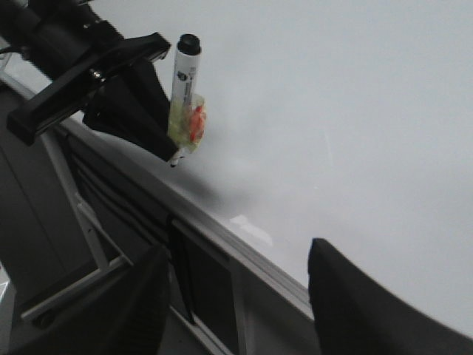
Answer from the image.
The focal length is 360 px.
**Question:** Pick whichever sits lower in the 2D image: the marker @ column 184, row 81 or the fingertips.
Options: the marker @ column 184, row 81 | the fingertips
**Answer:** the fingertips

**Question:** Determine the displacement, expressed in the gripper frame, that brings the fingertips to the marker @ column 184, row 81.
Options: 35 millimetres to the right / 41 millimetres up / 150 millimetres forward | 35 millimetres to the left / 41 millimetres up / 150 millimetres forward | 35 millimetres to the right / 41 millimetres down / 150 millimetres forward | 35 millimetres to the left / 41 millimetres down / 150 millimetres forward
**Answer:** 35 millimetres to the left / 41 millimetres up / 150 millimetres forward

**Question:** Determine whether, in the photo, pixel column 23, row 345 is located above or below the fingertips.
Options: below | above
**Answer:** below

